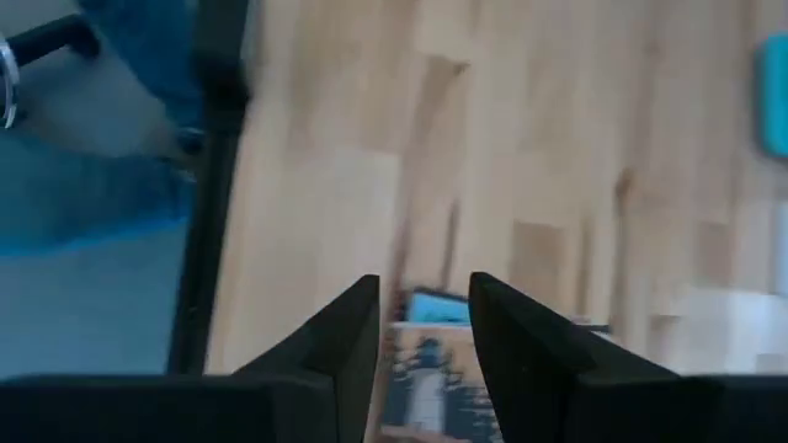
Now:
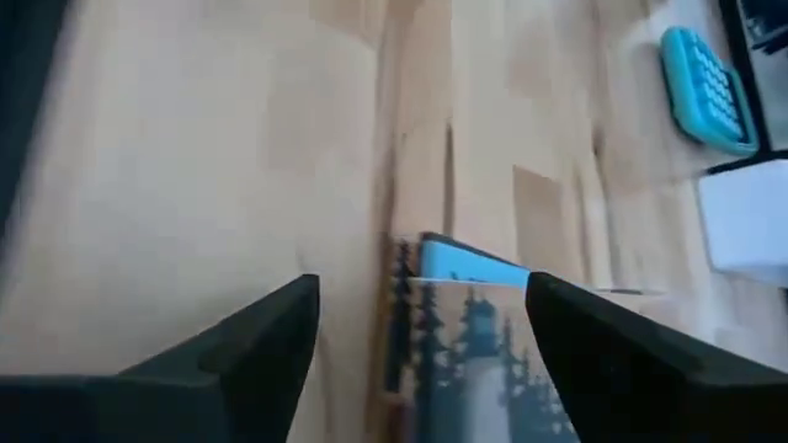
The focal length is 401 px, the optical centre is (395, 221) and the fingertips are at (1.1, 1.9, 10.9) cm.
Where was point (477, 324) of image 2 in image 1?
[427, 350]
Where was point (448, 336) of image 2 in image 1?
[406, 355]
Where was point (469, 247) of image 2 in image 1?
[449, 295]
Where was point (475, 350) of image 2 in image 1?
[422, 364]
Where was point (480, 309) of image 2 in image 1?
[431, 342]
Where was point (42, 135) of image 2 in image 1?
[228, 234]
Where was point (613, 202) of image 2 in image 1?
[630, 237]
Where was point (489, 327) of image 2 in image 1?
[435, 352]
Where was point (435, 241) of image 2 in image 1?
[421, 294]
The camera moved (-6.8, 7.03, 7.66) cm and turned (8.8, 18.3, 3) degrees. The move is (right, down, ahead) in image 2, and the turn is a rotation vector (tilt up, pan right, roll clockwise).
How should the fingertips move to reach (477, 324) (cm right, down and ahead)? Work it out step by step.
Same point in image 1: (427, 350)
Lens distortion: small
Without the rotation = (427, 350) rotated by (-8.8, -18.3, -3) degrees = (304, 428)
Parallax in x = 304 - 477 = -173 px
Pixels from centre = 304 - 395 = -91 px
Depth = (focal length * move right - pixels from centre * move ahead) / parallax = (401 * (-6.8) - (-91) * 7.66) / (-173) = (-2726.8 - (-697.06)) / (-173) = -2029.74 / (-173) = 11.7 cm
Right of the camera = (x - centre x) * depth / focal length = (477 - 395) * 11.7 / 401 = 2.4 cm
Down from the camera = (y - centre y) * depth / focal length = (324 - 221) * 11.7 / 401 = 3.0 cm
Offset = (right, down, depth) - fingertips = (2.4, 3.0, 11.7) - (1.1, 1.9, 10.9) = (1.3, 1.1, 0.8) cm
If I closed now, would that point be between the fingertips? maybe
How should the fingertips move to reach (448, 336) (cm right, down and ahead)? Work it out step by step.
Same point in image 1: (406, 355)
Lens distortion: small
Without the rotation = (406, 355) rotated by (-8.8, -18.3, -3) degrees = (280, 439)
Parallax in x = 280 - 448 = -168 px
Pixels from centre = 280 - 395 = -115 px
Depth = (focal length * move right - pixels from centre * move ahead) / parallax = (401 * (-6.8) - (-115) * 7.66) / (-168) = (-2726.8 - (-880.9)) / (-168) = -1845.9 / (-168) = 11.0 cm
Right of the camera = (x - centre x) * depth / focal length = (448 - 395) * 11.0 / 401 = 1.5 cm
Down from the camera = (y - centre y) * depth / focal length = (336 - 221) * 11.0 / 401 = 3.2 cm
Offset = (right, down, depth) - fingertips = (1.5, 3.2, 11.0) - (1.1, 1.9, 10.9) = (0.4, 1.3, 0.1) cm
If I closed now, would that point be between the fingertips? maybe
